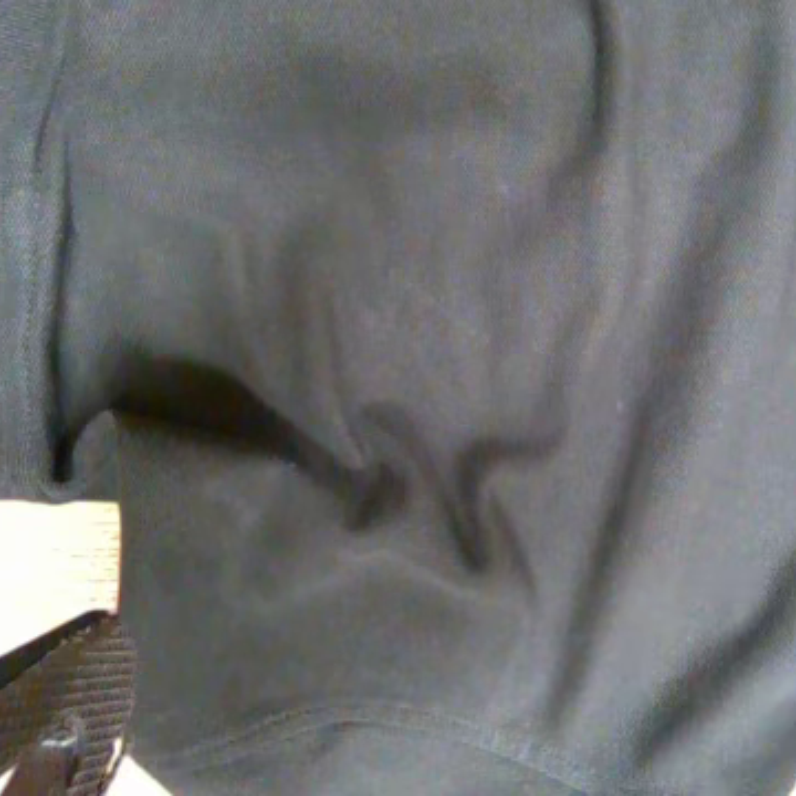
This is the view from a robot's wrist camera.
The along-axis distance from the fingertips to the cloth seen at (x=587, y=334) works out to 12.4 cm.
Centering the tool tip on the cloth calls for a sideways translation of 3.2 cm to the right.
